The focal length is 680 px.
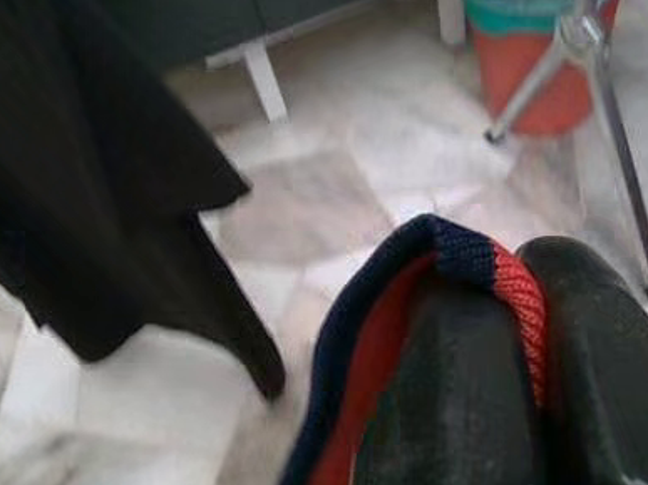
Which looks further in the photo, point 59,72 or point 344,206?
point 344,206

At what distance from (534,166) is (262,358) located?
56.5 cm

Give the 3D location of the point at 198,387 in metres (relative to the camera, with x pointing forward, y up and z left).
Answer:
(0.954, -0.198, 0.169)

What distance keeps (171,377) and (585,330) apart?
3.142ft

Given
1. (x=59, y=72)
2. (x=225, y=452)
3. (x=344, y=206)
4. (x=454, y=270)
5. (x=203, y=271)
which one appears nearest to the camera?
(x=454, y=270)

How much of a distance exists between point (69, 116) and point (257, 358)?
0.40 m

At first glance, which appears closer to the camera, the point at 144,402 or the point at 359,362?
the point at 359,362

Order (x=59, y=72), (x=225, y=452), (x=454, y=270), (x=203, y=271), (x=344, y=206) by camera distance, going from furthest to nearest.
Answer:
1. (x=344, y=206)
2. (x=225, y=452)
3. (x=203, y=271)
4. (x=59, y=72)
5. (x=454, y=270)

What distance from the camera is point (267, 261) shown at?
3.533 feet

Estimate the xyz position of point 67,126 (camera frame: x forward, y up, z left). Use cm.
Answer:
(46.9, 7.6, 16.6)

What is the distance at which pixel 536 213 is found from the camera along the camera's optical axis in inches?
40.03

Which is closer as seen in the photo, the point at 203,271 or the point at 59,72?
the point at 59,72

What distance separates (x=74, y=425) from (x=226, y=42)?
59.6 centimetres

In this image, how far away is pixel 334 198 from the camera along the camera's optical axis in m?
1.14

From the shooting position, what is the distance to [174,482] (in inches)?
34.34

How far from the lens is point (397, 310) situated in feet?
0.27

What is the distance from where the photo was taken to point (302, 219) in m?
1.12

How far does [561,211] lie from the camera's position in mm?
1008

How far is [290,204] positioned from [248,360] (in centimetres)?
42.3

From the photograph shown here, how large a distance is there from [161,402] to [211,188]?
1.733ft

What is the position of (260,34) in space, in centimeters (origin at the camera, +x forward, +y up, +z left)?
(108.0, 32.4, 9.7)

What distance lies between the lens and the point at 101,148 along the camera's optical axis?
47.2 centimetres

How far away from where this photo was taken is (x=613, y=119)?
0.79m
